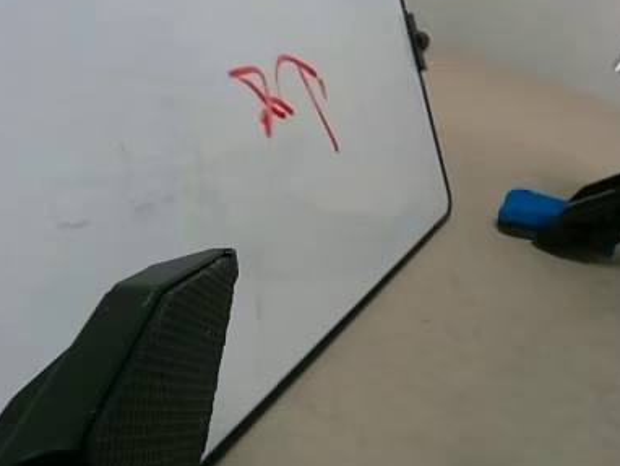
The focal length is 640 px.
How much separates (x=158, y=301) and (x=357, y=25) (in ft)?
0.72

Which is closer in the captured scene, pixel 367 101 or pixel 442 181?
pixel 367 101

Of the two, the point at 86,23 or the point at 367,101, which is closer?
the point at 86,23

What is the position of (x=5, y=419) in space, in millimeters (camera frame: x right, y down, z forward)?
(-29, 18, 66)

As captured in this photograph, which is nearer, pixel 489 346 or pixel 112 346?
pixel 112 346

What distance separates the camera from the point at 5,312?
0.14m

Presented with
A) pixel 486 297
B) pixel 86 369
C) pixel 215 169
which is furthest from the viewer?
pixel 486 297

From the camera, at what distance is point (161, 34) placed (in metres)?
0.18

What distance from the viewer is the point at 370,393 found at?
0.738 ft

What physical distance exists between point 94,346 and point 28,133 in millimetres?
90

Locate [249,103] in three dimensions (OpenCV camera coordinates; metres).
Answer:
(-0.019, -0.042, 0.210)

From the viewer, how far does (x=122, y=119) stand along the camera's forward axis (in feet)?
0.55

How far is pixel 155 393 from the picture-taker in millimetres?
75

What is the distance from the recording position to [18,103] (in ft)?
0.47

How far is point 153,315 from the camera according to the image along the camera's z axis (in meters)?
0.07

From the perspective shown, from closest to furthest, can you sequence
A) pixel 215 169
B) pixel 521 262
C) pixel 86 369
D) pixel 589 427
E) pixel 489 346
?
1. pixel 86 369
2. pixel 215 169
3. pixel 589 427
4. pixel 489 346
5. pixel 521 262

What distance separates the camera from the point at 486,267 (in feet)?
1.02

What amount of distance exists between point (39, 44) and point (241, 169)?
72 millimetres

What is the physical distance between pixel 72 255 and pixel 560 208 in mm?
266

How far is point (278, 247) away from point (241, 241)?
0.063ft

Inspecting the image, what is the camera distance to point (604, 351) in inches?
10.19

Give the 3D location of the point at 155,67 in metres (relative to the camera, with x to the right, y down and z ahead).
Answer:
(-0.042, -0.045, 0.178)

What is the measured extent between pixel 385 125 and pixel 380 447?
145 mm
